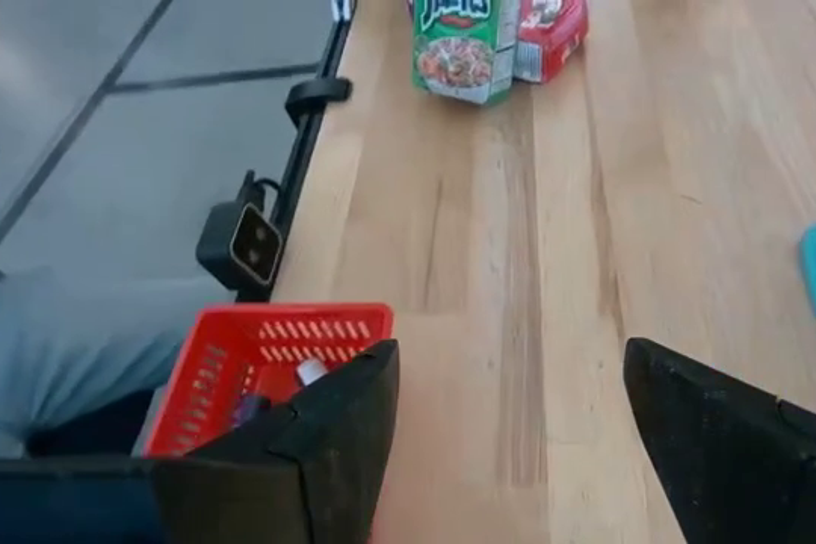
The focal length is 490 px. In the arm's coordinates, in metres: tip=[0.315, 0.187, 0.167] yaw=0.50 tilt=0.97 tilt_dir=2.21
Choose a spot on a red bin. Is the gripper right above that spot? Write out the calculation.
Red bin: pixel (257, 370)
Spot straight below the gripper: (550, 496)
Offset right in the image ≈ -0.170 m
Offset up in the image ≈ 0.073 m
Image right, in the arm's axes = (cos(yaw), sin(yaw)) = (cos(0.50), sin(0.50)) = (0.878, 0.479)
Image up, in the arm's axes = (-sin(yaw), cos(yaw)) = (-0.479, 0.878)
Move = offset right × image right + offset up × image up = -0.170 × (0.878, 0.479) + 0.073 × (-0.479, 0.878) = (-0.184, -0.017) m
New position = tip + move = (0.315, 0.187) + (-0.184, -0.017) = (0.131, 0.170) m
Distance to move = √((-0.184)² + (-0.017)²) = 0.185 m
Lined up (within 0.02 m)? 0.185 ≥ 0.02, so no
